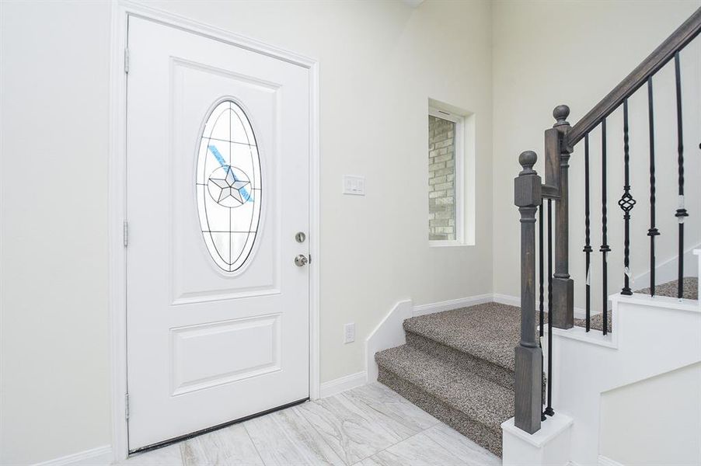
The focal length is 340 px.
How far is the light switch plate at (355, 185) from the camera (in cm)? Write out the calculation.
Opposite edges: (343, 185), (364, 185)
Real size ≈ 14.8 cm
Apparent size = 364 - 343 = 21 px
Distance = focal length * real size / apparent size = 340 * 14.8 / 21 = 239.6 cm
